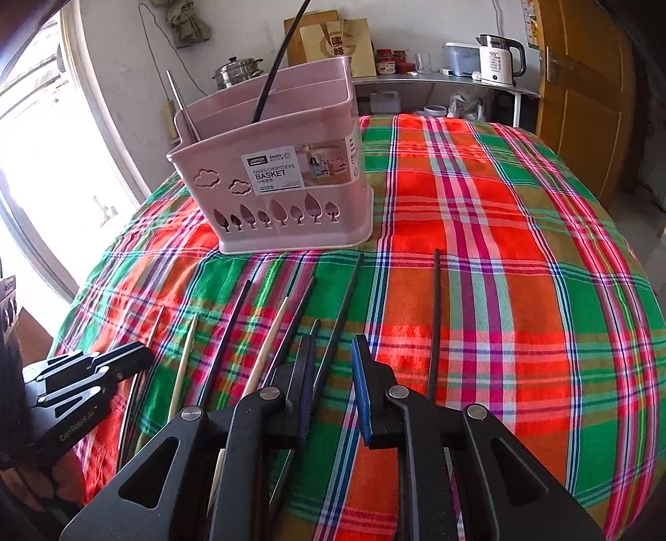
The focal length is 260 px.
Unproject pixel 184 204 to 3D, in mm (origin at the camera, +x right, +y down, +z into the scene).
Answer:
(-221, -113, 329)

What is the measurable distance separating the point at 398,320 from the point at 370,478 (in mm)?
93

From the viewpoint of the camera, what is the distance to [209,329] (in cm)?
17.6

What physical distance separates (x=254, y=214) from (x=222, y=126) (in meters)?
0.09

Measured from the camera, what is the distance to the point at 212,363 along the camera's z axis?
0.15m

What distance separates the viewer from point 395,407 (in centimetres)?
7.1

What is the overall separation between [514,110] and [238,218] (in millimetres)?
1212

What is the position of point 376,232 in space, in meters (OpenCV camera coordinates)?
(0.037, -0.039, 0.205)

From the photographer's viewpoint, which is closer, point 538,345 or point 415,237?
point 538,345

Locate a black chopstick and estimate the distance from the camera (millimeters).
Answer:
(346, 300), 166 millimeters

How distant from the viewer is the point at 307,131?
0.444ft

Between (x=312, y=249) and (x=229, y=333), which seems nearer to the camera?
(x=229, y=333)

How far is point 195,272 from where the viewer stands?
0.712ft

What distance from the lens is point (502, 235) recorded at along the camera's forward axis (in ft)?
0.57

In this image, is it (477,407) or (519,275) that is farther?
(519,275)

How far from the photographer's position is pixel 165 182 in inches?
17.49

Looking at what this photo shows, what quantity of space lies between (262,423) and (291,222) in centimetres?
16.0

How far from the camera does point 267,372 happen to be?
0.15 metres
